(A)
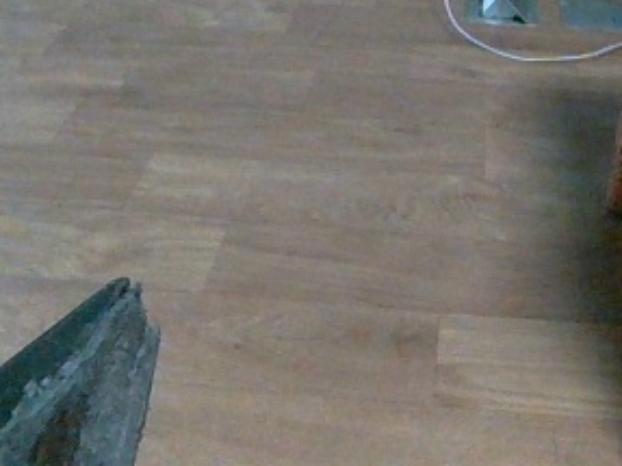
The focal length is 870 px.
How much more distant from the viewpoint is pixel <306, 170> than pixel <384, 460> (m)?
My estimate is 0.334 metres.
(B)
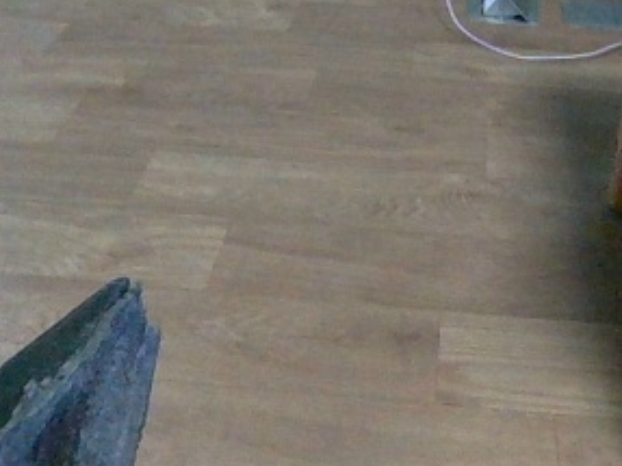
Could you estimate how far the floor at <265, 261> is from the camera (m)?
0.946 metres from the camera.
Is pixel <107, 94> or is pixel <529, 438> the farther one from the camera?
Pixel <107, 94>, I'd say.
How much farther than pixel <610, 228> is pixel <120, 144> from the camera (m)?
That's about 0.170 metres.
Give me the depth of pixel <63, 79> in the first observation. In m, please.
I'd estimate 1.264 metres.
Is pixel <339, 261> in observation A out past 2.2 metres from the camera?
no
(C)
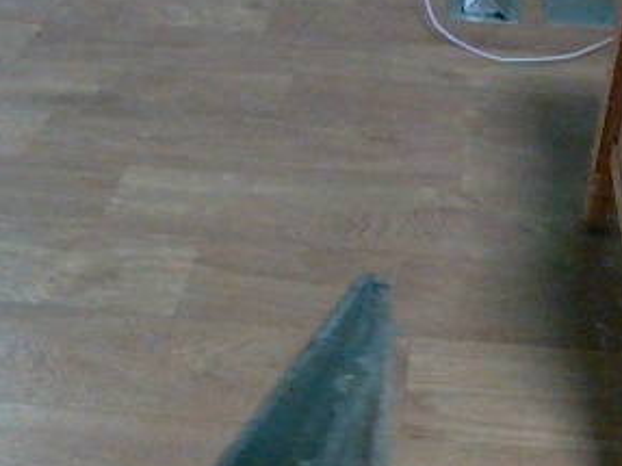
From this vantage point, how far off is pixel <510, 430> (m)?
0.784 metres, roughly.
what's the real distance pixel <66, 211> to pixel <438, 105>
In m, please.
Roughly 0.506 metres.
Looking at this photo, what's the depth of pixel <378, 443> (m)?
Maybe 0.092 metres.
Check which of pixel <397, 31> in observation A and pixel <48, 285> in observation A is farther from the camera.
I'd go with pixel <397, 31> in observation A.
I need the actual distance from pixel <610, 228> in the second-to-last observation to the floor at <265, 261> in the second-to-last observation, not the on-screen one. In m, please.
Close to 0.387 metres.
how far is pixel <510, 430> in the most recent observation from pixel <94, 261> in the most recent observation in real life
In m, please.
About 0.484 metres.
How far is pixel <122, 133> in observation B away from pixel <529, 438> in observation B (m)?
Roughly 0.662 metres in a straight line.
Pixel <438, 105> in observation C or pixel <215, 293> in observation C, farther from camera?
Looks like pixel <438, 105> in observation C.
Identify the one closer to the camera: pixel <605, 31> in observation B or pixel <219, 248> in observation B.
Pixel <219, 248> in observation B, by the look of it.
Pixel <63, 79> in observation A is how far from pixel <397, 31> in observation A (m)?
I'd say 0.509 metres.
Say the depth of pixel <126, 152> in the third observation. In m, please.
Looks like 1.132 metres.
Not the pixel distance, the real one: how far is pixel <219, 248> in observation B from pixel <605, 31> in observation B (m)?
~0.773 metres
